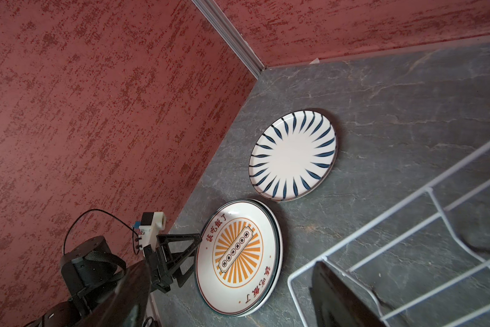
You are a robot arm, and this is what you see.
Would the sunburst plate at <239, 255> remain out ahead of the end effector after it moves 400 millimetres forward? No
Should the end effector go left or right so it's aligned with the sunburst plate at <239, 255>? right
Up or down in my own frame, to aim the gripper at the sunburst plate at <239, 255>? Down
